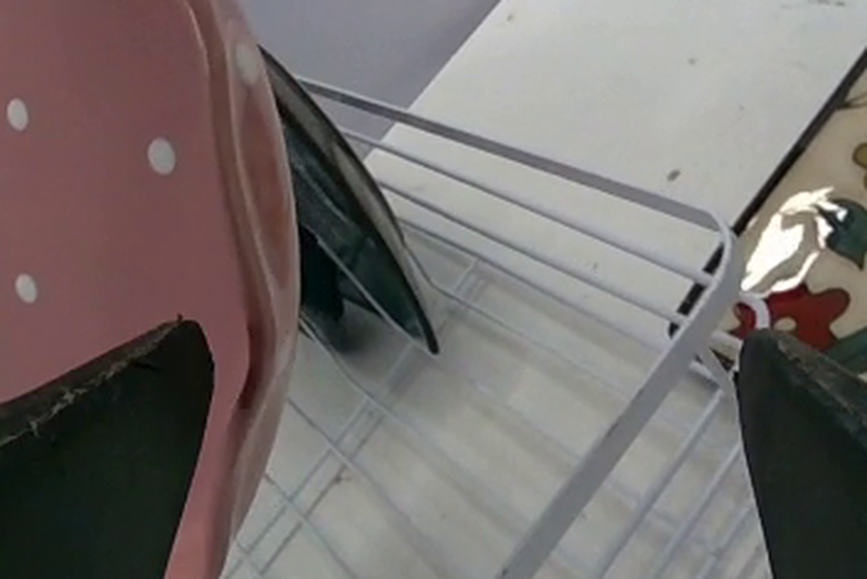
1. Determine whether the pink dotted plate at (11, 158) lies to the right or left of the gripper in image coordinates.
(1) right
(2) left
2
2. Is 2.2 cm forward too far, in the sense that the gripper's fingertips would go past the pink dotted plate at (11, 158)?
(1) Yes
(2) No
2
